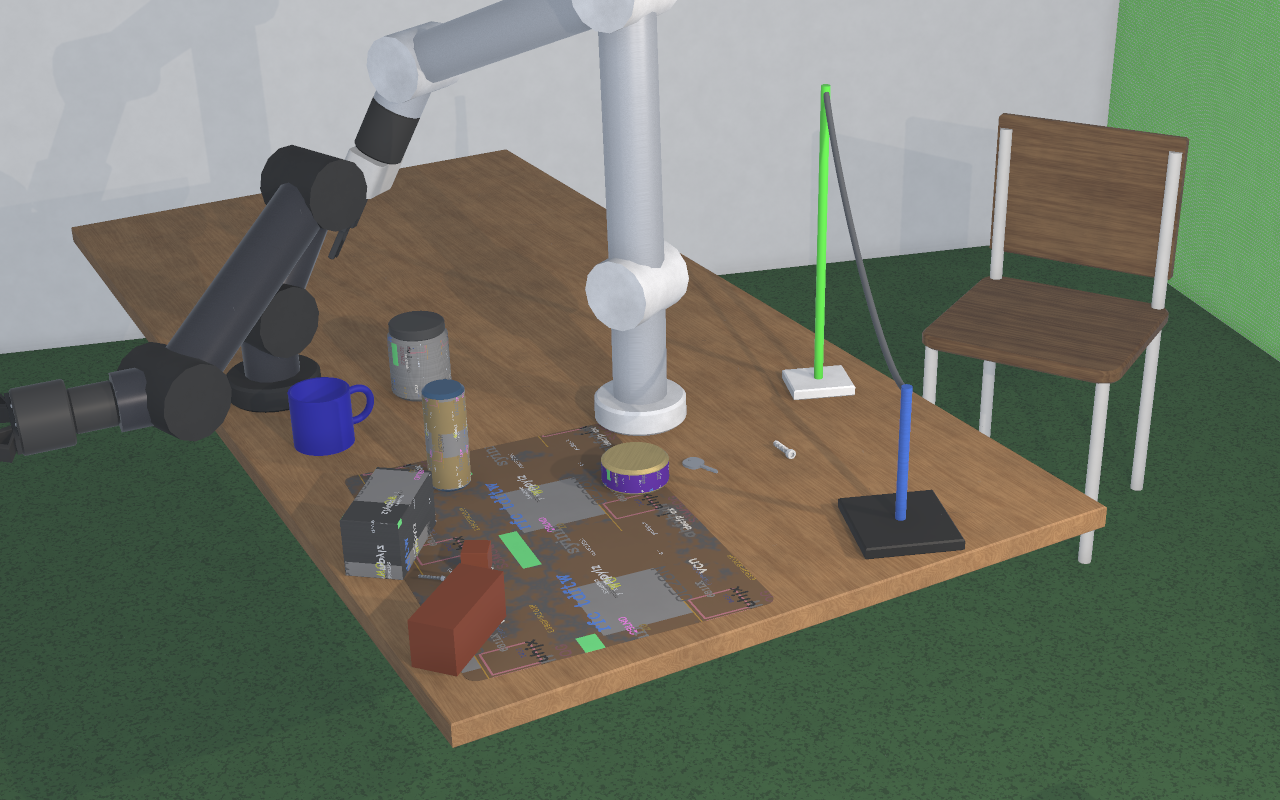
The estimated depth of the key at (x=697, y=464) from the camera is 2.18m.
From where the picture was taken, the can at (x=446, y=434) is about 2.09m away.
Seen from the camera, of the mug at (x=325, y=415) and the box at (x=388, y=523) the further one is the mug.
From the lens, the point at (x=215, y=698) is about 3.33m away.
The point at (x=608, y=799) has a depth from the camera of 3.03m.
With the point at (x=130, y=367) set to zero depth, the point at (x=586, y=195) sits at 2.98m.
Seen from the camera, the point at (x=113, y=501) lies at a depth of 4.07m.
